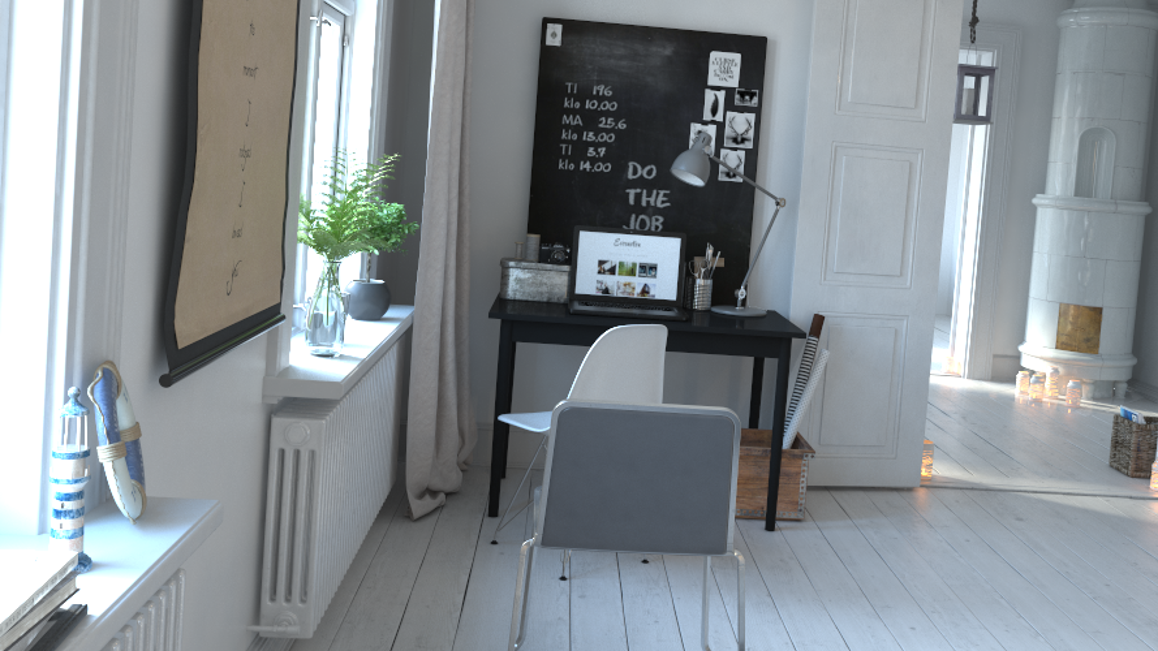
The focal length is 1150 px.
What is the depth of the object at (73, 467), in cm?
146.7
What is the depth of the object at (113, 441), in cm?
167.3
